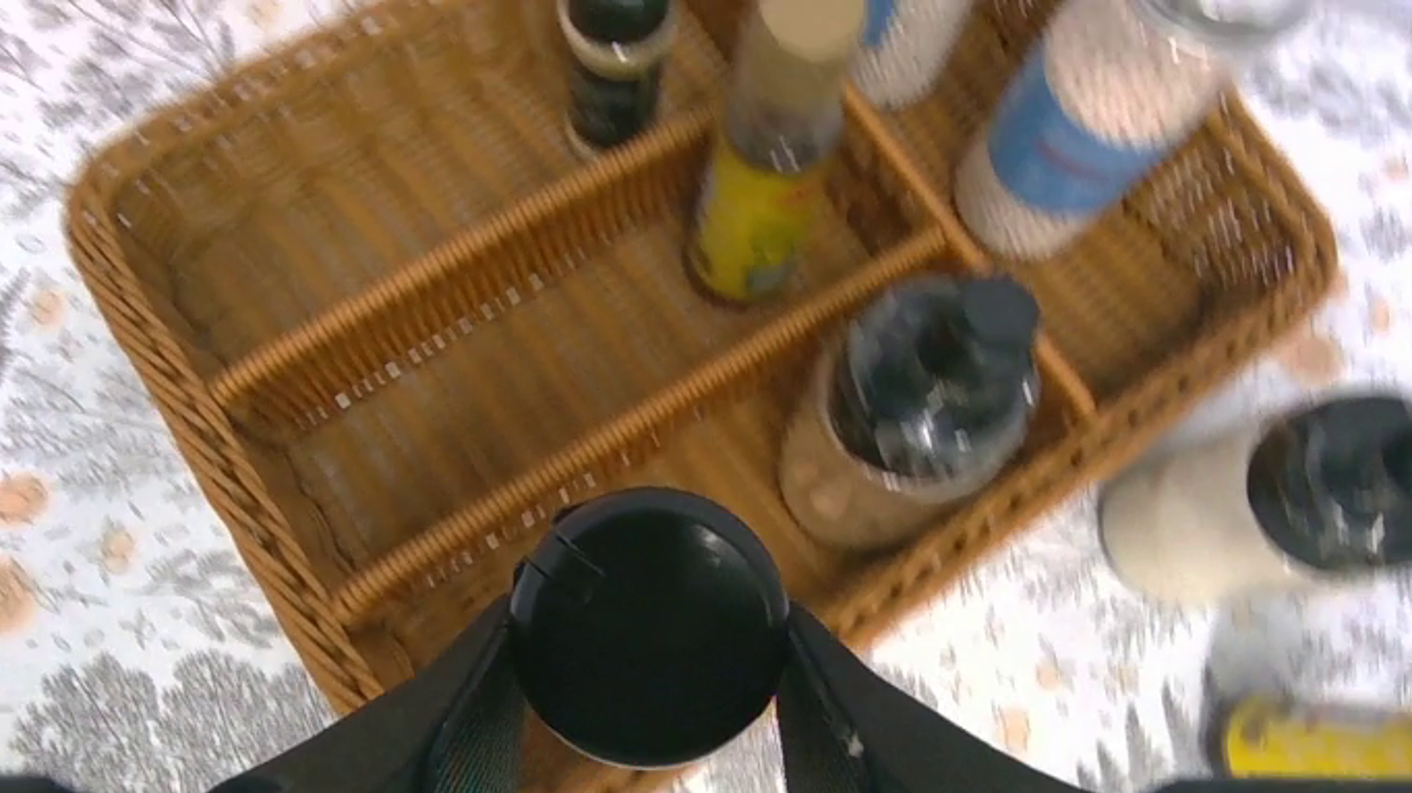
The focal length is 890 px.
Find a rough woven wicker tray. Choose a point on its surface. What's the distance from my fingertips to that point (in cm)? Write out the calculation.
Where the fingertips would meet: pixel (655, 619), depth ≈ 14.9 cm
Rough woven wicker tray: pixel (435, 357), depth ≈ 36.2 cm
Ahead = object depth - fingertip depth = 36.2 - 14.9 = 21.3 cm
Right of the fingertips ≈ -9.3 cm
Down from the fingertips ≈ -7.9 cm
Distance = √(ahead² + right² + down²) = √(21.3² + (-9.3)² + (-7.9)²) = 24.5 cm
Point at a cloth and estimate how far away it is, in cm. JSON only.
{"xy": [34, 630], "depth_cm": 34.1}
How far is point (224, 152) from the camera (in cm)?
33.3
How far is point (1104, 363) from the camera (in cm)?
37.5
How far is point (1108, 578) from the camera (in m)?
0.37
